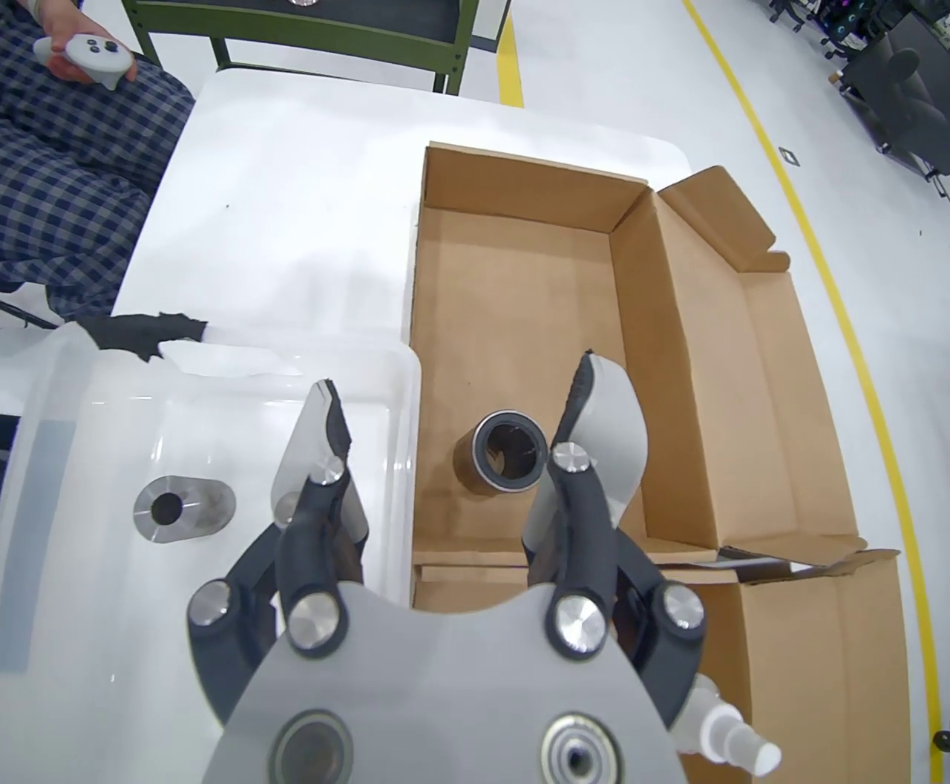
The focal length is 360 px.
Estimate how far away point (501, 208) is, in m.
0.356
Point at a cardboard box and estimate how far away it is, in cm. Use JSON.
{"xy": [539, 262], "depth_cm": 35.5}
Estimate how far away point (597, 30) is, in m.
1.683
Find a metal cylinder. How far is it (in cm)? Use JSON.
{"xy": [502, 453], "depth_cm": 26.7}
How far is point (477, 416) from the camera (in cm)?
29.7
